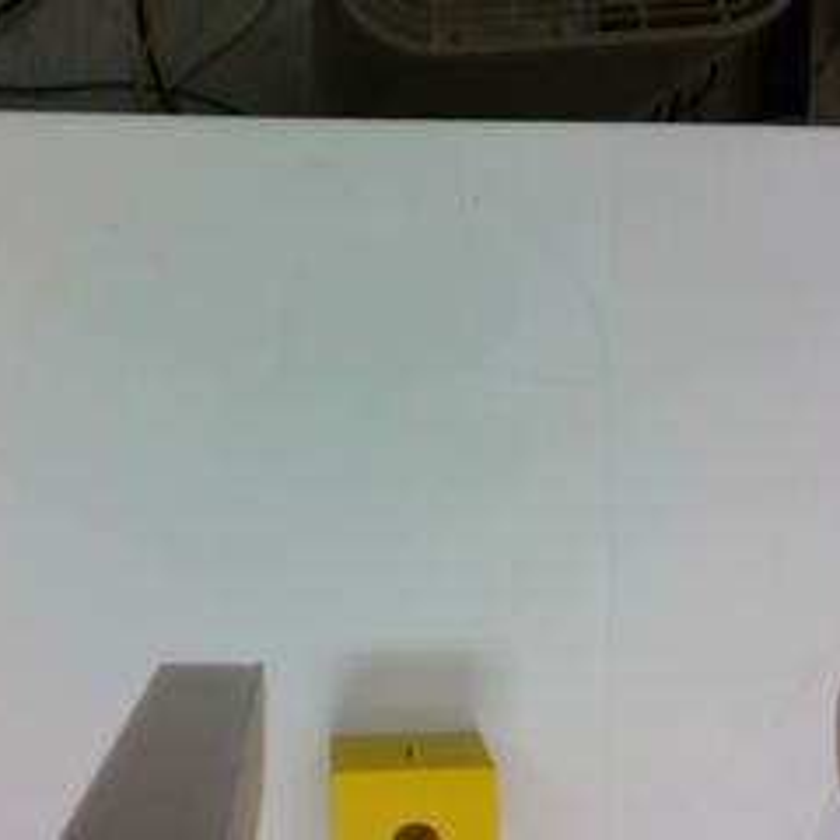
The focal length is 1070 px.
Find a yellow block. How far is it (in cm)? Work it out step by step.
Position in the image: (411, 785)
Edge pixels: (334, 785), (495, 785)
Size in the image = 495 - 334 = 161 px
Physical size ≈ 4.9 cm
Distance from the camera = focal length * physical size / size in the image = 1070 * 4.9 / 161 = 32.6 cm
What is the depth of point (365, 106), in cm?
106.6
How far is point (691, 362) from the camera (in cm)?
35.2
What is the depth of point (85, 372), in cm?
35.1
